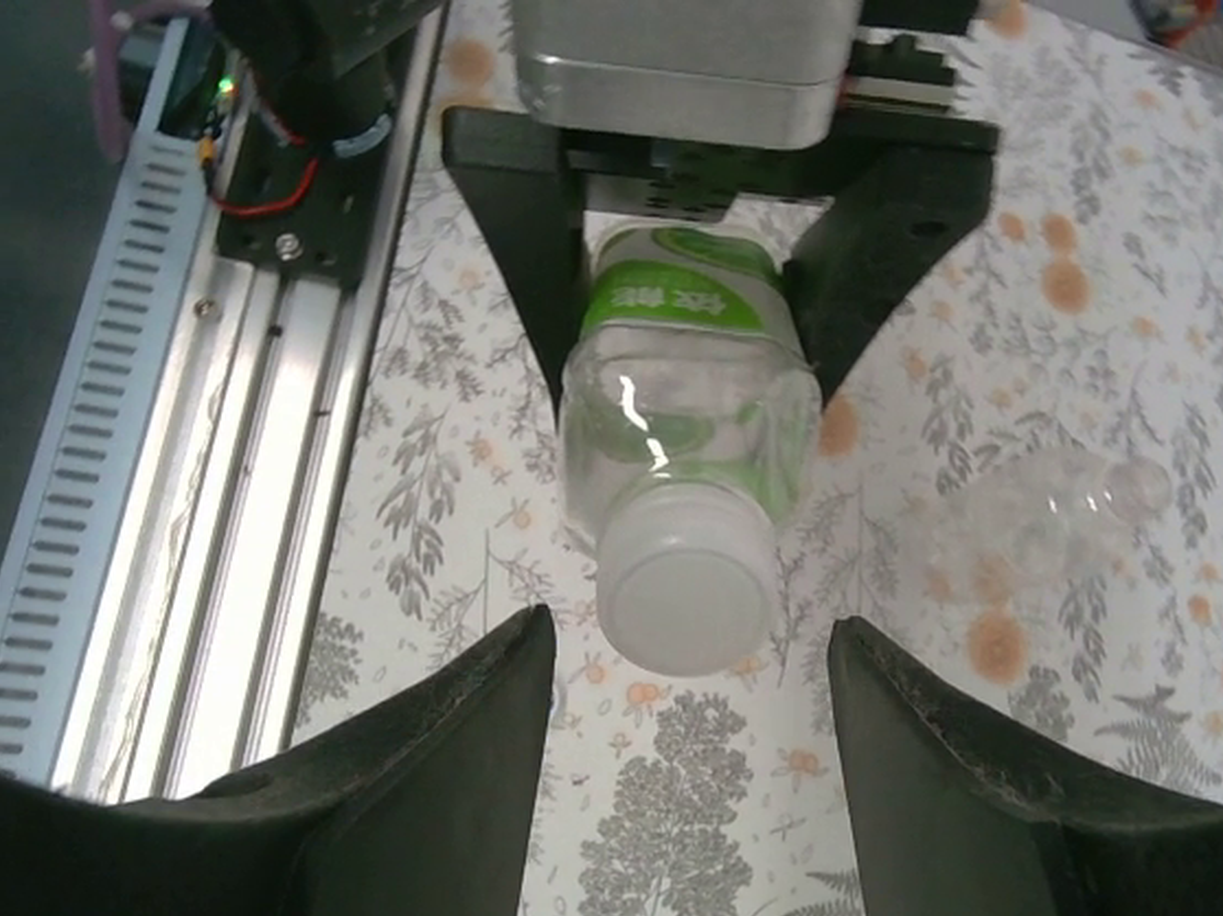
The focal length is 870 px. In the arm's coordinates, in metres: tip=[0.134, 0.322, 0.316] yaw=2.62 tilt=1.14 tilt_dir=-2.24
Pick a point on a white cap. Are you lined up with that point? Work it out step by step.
White cap: at (687, 557)
Spot straight below the gripper: (688, 633)
Offset right in the image ~ -0.004 m
Offset up in the image ~ 0.011 m
Image right, in the arm's axes = (cos(yaw), sin(yaw)) = (cos(2.62), sin(2.62)) = (-0.867, 0.498)
Image up, in the arm's axes = (-sin(yaw), cos(yaw)) = (-0.498, -0.867)
Move = offset right * image right + offset up * image up = -0.004 * (-0.867, 0.498) + 0.011 * (-0.498, -0.867) = (-0.002, -0.012) m
New position = tip + move = (0.134, 0.322) + (-0.002, -0.012) = (0.132, 0.310) m
Distance to move = sqrt((-0.002)**2 + (-0.012)**2) = 0.012 m
Lined up (within 0.02 m)? 0.012 < 0.02, so yes
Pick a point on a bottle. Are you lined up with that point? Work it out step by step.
Bottle: at (691, 399)
Spot straight below the gripper: (688, 633)
Offset right in the image ~ 0.002 m
Offset up in the image ~ 0.046 m
Image right, in the arm's axes = (cos(yaw), sin(yaw)) = (cos(2.62), sin(2.62)) = (-0.867, 0.498)
Image up, in the arm's axes = (-sin(yaw), cos(yaw)) = (-0.498, -0.867)
Move = offset right * image right + offset up * image up = 0.002 * (-0.867, 0.498) + 0.046 * (-0.498, -0.867) = (-0.025, -0.039) m
New position = tip + move = (0.134, 0.322) + (-0.025, -0.039) = (0.109, 0.283) m
Distance to move = sqrt((-0.025)**2 + (-0.039)**2) = 0.046 m
Lined up (within 0.02 m)? 0.046 >= 0.02, so no
